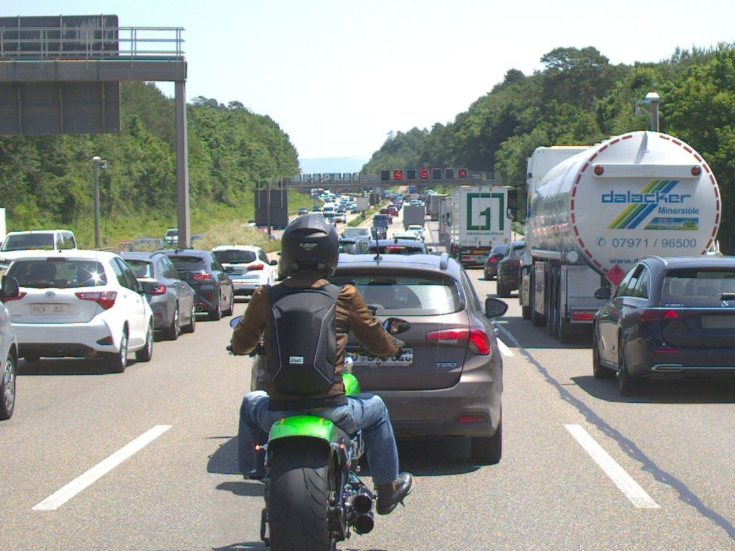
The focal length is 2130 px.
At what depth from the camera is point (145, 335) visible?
26.5 meters

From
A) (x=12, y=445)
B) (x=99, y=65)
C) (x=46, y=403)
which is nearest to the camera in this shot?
(x=12, y=445)

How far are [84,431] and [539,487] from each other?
5376 millimetres

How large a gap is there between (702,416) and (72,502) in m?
8.45

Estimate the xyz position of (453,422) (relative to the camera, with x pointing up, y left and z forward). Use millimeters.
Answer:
(-957, -563, 13955)

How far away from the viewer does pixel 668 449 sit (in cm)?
1638

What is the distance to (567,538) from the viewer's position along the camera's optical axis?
36.9 feet

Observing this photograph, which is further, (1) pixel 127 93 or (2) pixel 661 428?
(1) pixel 127 93

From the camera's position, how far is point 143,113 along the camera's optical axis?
72901 mm

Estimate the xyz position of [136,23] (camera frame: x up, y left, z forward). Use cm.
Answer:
(837, 773, 7187)

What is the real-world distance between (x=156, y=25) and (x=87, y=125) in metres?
4.33

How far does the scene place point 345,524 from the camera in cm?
930

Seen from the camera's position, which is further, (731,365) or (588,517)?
(731,365)

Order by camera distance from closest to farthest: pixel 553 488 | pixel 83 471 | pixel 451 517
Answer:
pixel 451 517 < pixel 553 488 < pixel 83 471

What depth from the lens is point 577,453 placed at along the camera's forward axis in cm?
1598

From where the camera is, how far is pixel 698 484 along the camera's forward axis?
14016mm

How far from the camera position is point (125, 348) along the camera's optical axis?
25.7 metres

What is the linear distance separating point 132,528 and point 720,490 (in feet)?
13.3

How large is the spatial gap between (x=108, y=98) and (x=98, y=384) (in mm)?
50290

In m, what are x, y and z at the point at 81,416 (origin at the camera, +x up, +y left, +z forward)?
(-1.27, 2.59, 19.44)

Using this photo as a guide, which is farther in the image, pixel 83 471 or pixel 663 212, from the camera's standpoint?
pixel 663 212

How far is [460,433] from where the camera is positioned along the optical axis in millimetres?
14058

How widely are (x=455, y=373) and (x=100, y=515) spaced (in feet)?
9.67
